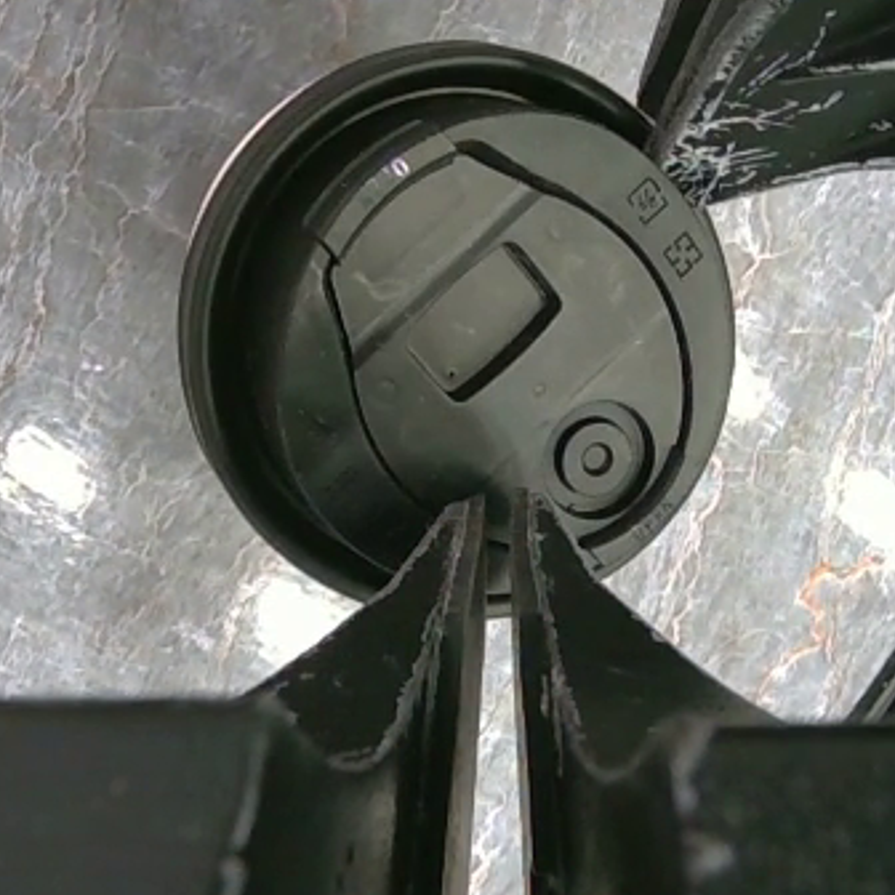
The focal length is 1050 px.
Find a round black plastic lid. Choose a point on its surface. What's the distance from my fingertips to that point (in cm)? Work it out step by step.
Where the fingertips would meet: at (494, 520), depth ~ 14.9 cm
Round black plastic lid: at (451, 286), depth ~ 14.4 cm
Forward = object depth - fingertip depth = 14.4 - 14.9 = -0.5 cm
Right of the fingertips ~ -0.6 cm
Down from the fingertips ~ -3.3 cm
Distance = sqrt(forward**2 + right**2 + down**2) = sqrt((-0.5)**2 + (-0.6)**2 + (-3.3)**2) = 3.4 cm
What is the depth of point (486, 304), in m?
0.15
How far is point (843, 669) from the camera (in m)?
0.31
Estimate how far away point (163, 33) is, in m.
0.23
